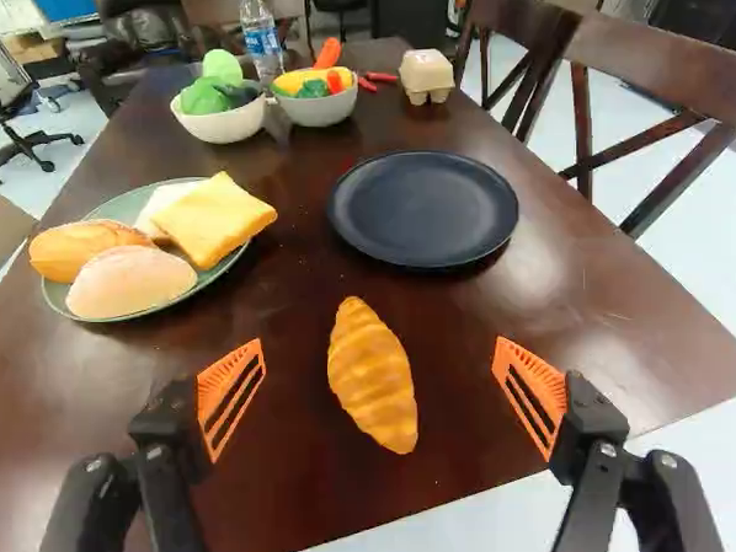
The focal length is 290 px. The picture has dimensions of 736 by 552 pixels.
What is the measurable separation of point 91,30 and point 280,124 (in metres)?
3.18

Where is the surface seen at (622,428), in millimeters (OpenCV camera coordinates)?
(93, 56, 100)

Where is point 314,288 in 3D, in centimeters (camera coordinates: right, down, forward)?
(-6.1, 1.4, 34.0)

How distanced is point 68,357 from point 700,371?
61.5 centimetres

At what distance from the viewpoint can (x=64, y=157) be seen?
2203mm

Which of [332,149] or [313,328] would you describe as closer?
[313,328]

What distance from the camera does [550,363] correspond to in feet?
0.86

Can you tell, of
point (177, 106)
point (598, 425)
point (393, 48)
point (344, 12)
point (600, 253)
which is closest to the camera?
point (598, 425)

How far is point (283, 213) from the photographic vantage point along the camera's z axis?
1.420ft

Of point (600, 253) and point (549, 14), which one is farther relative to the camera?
point (549, 14)

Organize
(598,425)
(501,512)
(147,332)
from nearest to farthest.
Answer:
(598,425), (501,512), (147,332)

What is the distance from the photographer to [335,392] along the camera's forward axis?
0.778ft

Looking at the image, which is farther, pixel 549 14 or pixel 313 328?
pixel 549 14

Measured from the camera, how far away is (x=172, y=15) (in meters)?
2.10

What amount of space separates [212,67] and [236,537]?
0.65m

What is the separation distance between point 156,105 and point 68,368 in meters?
0.68

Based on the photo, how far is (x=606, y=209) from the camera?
1475 mm

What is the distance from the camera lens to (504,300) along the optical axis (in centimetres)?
31.2

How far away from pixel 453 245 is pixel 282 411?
0.26m

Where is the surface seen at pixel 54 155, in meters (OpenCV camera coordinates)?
(-2.354, -0.907, 2.235)

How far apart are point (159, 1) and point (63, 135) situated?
1289 mm

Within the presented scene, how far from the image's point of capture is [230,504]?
210 mm

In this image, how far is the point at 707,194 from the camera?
1552 mm
